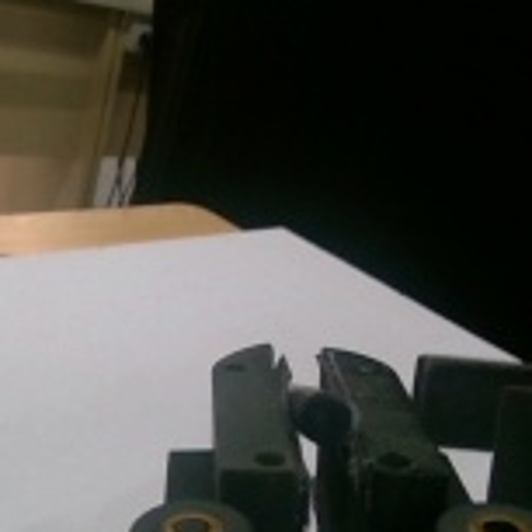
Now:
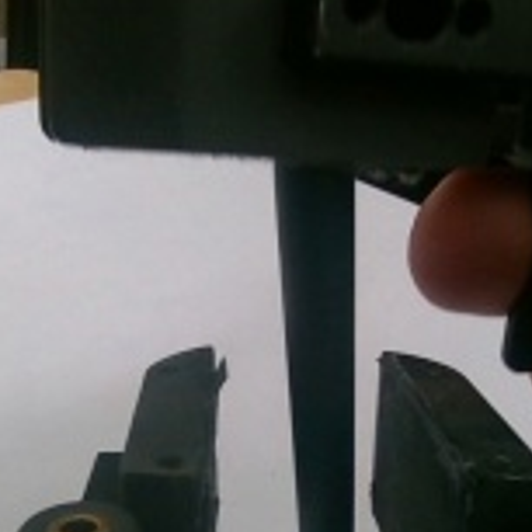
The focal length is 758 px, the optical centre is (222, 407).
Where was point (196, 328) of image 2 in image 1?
hidden
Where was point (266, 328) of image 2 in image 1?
hidden
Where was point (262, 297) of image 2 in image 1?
hidden
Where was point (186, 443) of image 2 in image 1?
on the gripper
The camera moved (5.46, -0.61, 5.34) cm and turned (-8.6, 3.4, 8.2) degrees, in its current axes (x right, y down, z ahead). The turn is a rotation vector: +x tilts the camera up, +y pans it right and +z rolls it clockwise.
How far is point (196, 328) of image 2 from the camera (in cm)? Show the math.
Same point in image 1: hidden, so can't triangulate
Depth ≈ 31.9 cm
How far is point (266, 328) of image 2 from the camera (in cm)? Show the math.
Same point in image 1: hidden, so can't triangulate
Depth ≈ 32.9 cm
